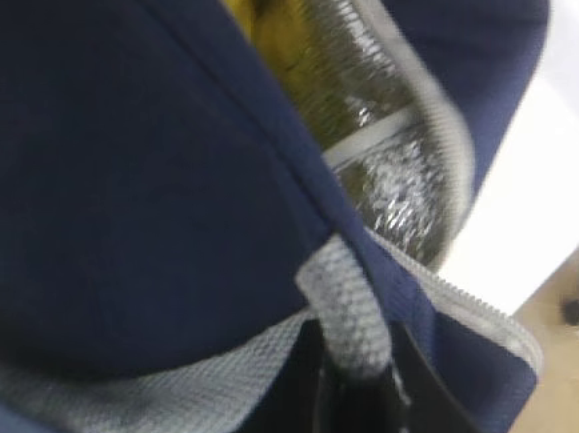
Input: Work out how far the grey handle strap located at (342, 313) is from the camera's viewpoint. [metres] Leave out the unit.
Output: 0.099
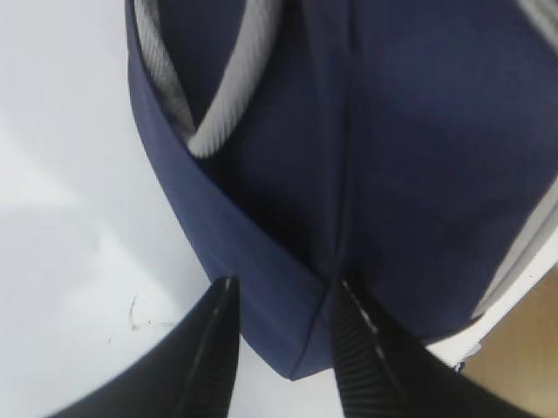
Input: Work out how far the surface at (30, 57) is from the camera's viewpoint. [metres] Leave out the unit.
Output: 0.330
